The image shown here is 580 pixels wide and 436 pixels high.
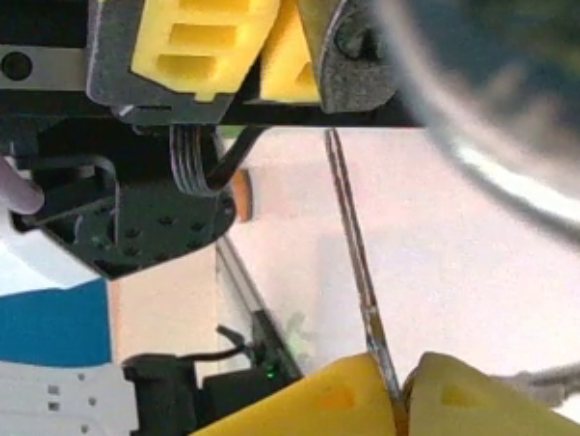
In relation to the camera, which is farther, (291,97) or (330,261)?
(330,261)

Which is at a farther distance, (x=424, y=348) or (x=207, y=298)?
(x=207, y=298)

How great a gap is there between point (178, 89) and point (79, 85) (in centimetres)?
3.6

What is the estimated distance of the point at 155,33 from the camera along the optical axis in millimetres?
113

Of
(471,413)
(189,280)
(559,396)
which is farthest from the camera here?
(189,280)

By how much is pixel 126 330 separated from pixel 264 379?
1.187ft

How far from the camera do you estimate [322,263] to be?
1.706 feet

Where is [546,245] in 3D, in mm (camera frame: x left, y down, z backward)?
(-89, 10, -257)

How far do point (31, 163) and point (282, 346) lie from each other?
41.4 cm

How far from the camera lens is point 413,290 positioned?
1.231ft

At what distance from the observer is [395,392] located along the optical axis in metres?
0.084

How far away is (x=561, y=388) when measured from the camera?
257 mm

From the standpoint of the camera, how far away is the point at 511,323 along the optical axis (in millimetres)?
287

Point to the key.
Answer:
(359,244)

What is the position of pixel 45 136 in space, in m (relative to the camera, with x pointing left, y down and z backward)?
(0.081, -0.028, -0.262)

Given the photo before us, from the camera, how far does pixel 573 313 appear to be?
0.246 m

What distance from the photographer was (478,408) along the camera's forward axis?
8.0cm

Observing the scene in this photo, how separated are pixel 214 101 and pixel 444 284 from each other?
22.3 cm
